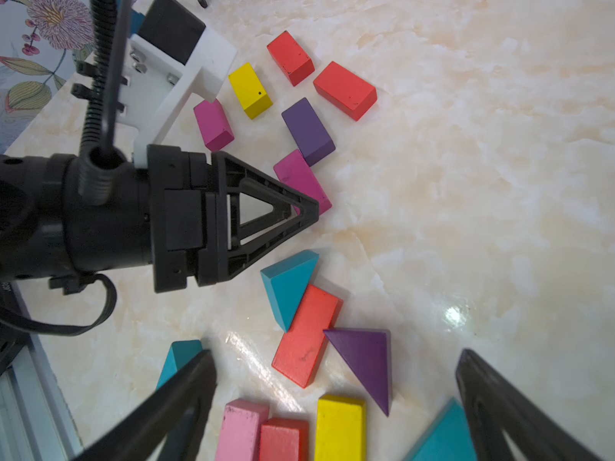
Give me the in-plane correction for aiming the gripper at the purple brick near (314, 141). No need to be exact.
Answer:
Left by 2 cm / up by 4 cm
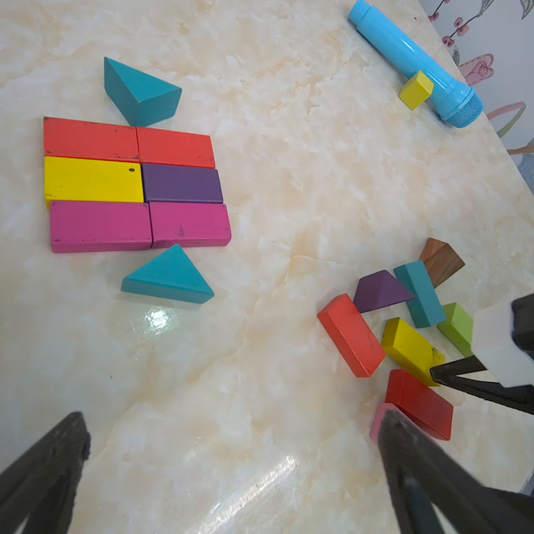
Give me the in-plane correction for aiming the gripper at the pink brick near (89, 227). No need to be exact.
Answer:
Left by 9 cm / up by 2 cm
